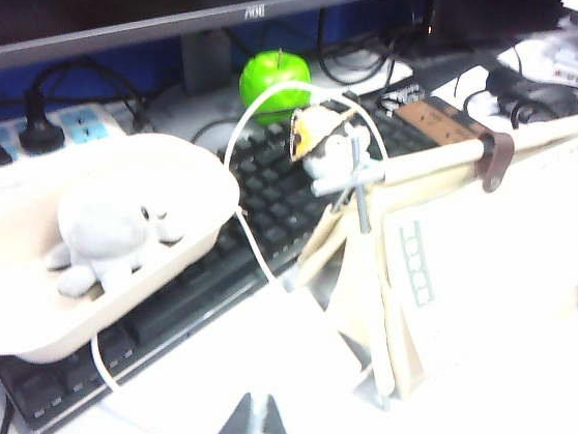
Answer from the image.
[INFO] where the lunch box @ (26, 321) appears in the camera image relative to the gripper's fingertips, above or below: above
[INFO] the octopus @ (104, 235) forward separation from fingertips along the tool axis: 7.1in
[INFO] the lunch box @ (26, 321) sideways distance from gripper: 6.5in to the left
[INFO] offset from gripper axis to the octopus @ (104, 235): 4.5in to the left; 2.9in down
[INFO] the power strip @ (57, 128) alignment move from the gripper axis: 9.0in to the left; 2.7in down
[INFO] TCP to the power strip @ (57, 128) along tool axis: 14.4in
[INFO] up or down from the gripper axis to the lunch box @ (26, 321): down
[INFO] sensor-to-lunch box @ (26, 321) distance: 11.6in
